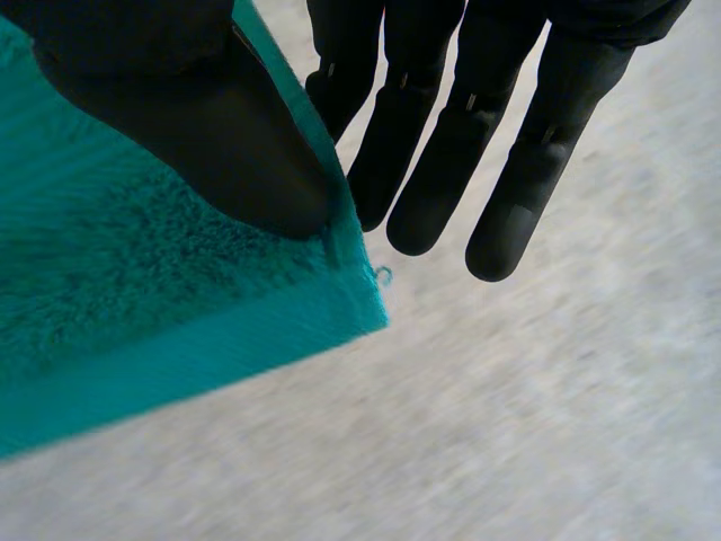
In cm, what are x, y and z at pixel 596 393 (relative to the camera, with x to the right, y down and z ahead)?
(37.7, 20.0, 69.3)

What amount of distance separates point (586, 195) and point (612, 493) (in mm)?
474

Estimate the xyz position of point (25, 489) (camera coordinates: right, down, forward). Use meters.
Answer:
(-0.342, 0.230, 0.454)

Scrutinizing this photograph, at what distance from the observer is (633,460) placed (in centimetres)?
71.5

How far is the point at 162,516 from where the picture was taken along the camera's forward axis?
0.494 m

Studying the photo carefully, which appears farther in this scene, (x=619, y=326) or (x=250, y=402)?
(x=619, y=326)

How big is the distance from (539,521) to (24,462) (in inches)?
26.36

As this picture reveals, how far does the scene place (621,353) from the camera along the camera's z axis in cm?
71.0

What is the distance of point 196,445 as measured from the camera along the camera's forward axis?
50.6cm

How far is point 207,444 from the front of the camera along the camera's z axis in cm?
51.0

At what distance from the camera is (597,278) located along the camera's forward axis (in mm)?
696

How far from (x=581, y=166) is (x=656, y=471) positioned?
1.706 feet

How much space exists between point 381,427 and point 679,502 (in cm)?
57.4

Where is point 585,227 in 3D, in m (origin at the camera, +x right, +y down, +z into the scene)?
(0.358, -0.062, 0.691)

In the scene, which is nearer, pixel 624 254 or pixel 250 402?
pixel 250 402

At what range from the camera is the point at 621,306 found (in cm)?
71.2

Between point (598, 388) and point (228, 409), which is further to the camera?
point (598, 388)

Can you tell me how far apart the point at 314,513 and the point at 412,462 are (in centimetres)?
14.1

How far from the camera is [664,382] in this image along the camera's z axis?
0.739 meters

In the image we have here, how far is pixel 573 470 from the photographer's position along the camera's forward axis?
67.6cm

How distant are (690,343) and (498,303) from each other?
39.9cm
